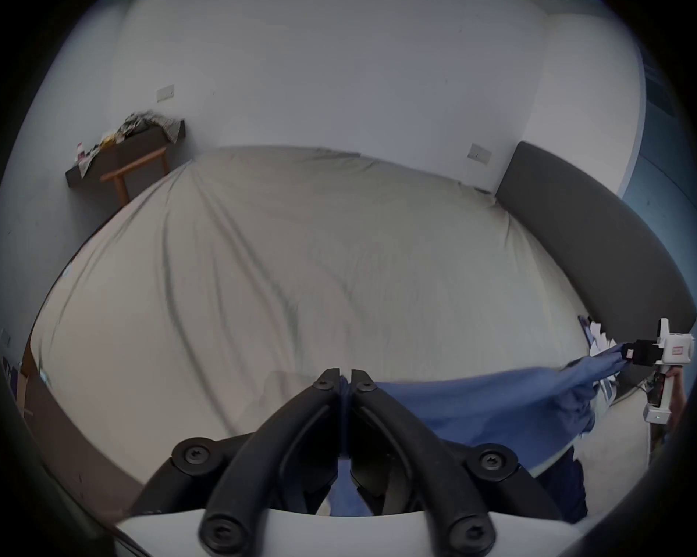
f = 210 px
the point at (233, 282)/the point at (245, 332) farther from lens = the point at (233, 282)
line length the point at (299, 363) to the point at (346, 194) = 582 millimeters
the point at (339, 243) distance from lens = 480 millimeters
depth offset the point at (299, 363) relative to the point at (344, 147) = -848 millimeters
